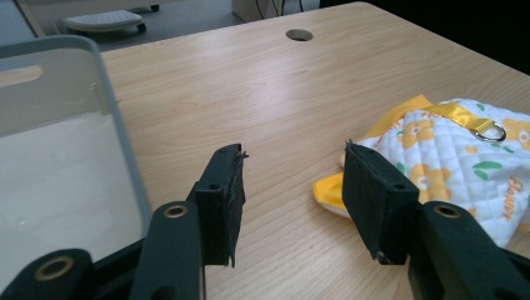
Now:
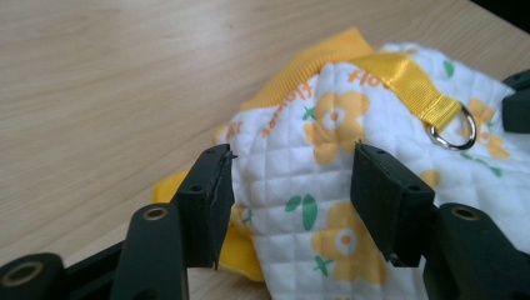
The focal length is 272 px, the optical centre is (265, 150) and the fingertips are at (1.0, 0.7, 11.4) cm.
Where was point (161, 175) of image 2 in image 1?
[308, 178]
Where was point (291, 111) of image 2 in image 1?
[390, 133]
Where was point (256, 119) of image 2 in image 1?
[370, 142]
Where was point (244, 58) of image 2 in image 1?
[347, 113]
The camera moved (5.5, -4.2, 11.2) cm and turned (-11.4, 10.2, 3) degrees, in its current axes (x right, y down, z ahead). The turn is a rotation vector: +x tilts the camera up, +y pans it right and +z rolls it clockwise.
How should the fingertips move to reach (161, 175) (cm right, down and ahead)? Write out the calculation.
Match in image 1: (308, 178)
Lens distortion: small
With the camera's turn undone = (308, 178) rotated by (11.4, -10.2, -3) degrees = (259, 123)
Shift in x = 259 - 161 = 98 px
Pixels from centre = 259 - 265 = -6 px
Depth = (focal length × move right - pixels from centre × move ahead) / shift = (272 × 5.5 - (-6) × 11.2) / 98 = (1496 - (-67.2)) / 98 = 1563.2 / 98 = 16.0 cm
Right of the camera = (x - centre x) × depth / focal length = (161 - 265) × 16.0 / 272 = -6.1 cm
Down from the camera = (y - centre y) × depth / focal length = (175 - 150) × 16.0 / 272 = 1.5 cm
From the fingertips = (right, down, depth) - fingertips = (-6.1, 1.5, 16.0) - (1.0, 0.7, 11.4) = (-7.1, 0.8, 4.6) cm
Would closing now pinch that exact spot? no
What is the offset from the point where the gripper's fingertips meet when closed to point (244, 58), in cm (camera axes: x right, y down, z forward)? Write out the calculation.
Match in image 1: (347, 113)
Lens distortion: small
With the camera's turn undone = (347, 113) rotated by (11.4, -10.2, -3) degrees = (295, 55)
Shift in x = 295 - 244 = 51 px
Pixels from centre = 295 - 265 = 30 px
Depth = (focal length × move right - pixels from centre × move ahead) / shift = (272 × 5.5 - 30 × 11.2) / 51 = (1496 - 336) / 51 = 1160 / 51 = 22.7 cm
Right of the camera = (x - centre x) × depth / focal length = (244 - 265) × 22.7 / 272 = -1.8 cm
Down from the camera = (y - centre y) × depth / focal length = (58 - 150) × 22.7 / 272 = -7.7 cm
From the fingertips = (right, down, depth) - fingertips = (-1.8, -7.7, 22.7) - (1.0, 0.7, 11.4) = (-2.8, -8.4, 11.3) cm
Would closing now pinch that exact spot? no
